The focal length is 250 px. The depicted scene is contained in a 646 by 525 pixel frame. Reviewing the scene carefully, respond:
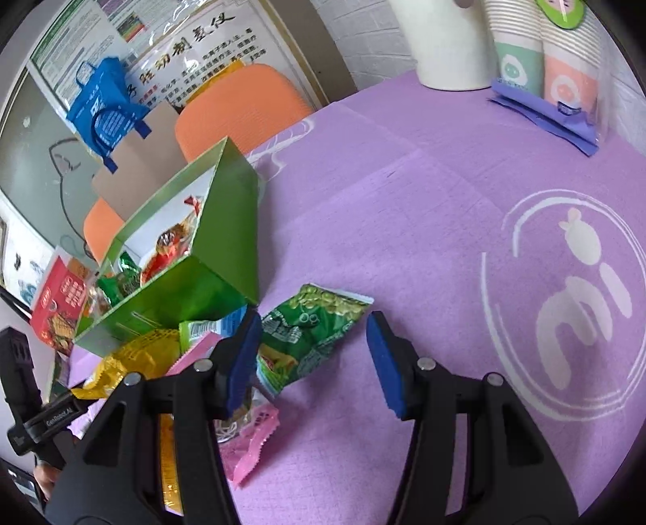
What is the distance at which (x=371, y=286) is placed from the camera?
0.477 feet

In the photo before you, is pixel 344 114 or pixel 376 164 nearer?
pixel 376 164

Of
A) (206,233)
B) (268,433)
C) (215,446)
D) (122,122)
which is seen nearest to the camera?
(215,446)

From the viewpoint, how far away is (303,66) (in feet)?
2.508

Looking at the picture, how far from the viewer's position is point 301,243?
0.641 feet

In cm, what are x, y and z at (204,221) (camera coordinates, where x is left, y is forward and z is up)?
(7.3, 15.7, 2.2)

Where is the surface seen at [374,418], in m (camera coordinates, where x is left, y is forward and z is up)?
(-0.030, 0.100, -0.080)

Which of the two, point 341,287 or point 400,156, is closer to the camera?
point 341,287

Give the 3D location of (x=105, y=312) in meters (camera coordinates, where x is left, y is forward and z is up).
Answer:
(0.227, 0.196, -0.064)

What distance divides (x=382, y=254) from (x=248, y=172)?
0.205 metres

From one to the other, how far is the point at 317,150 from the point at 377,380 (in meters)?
0.254

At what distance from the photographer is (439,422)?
0.049m

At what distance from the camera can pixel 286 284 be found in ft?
0.586

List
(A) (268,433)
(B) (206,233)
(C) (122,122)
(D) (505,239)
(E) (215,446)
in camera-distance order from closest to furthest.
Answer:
(E) (215,446) → (A) (268,433) → (D) (505,239) → (B) (206,233) → (C) (122,122)

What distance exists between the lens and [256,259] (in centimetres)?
20.9

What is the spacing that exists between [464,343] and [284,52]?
40.80 inches

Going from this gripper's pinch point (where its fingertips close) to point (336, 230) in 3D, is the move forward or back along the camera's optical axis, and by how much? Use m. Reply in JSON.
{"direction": "forward", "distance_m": 0.057}

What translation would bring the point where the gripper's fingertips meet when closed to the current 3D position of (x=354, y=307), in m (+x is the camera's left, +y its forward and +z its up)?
(-0.020, -0.008, 0.010)

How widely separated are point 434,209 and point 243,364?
0.149 metres

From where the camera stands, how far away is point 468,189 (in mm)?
149

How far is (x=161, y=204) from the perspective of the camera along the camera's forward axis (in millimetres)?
316

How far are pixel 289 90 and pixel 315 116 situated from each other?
0.919ft

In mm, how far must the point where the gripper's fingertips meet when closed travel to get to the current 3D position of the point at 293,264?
66

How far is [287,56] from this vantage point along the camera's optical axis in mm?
729

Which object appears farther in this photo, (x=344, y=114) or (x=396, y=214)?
(x=344, y=114)

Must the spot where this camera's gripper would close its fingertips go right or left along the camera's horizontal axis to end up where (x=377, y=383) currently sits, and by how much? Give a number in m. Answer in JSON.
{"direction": "right", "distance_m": 0.032}

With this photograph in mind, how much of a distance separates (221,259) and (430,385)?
0.141m
